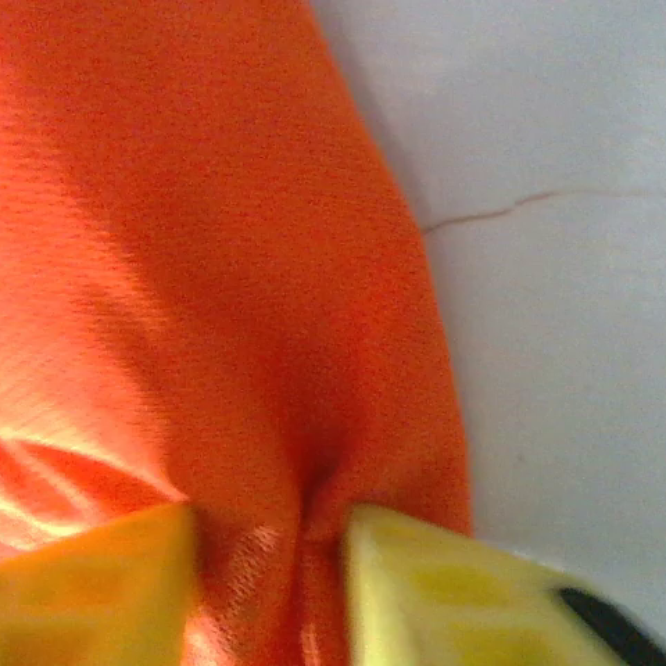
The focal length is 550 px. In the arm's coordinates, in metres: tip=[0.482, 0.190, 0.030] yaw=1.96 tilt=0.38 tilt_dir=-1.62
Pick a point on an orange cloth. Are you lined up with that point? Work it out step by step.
Orange cloth: pixel (99, 251)
Going straight down, the gripper lands at: (270, 528)
Offset right in the image: about -0.026 m
Offset up in the image: about 0.046 m
Image right, in the arm's axes = (cos(yaw), sin(yaw)) = (cos(1.96), sin(1.96)) = (-0.379, 0.925)
Image up, in the arm's axes = (-sin(yaw), cos(yaw)) = (-0.925, -0.379)
Move = offset right * image right + offset up * image up = -0.026 * (-0.379, 0.925) + 0.046 * (-0.925, -0.379) = (-0.033, -0.041) m
Goal = tip + move = (0.482, 0.190) + (-0.033, -0.041) = (0.449, 0.149) m
Distance to move = sqrt((-0.033)^2 + (-0.041)^2) = 0.053 m
Lined up (within 0.02 m)? 0.053 >= 0.02, so no
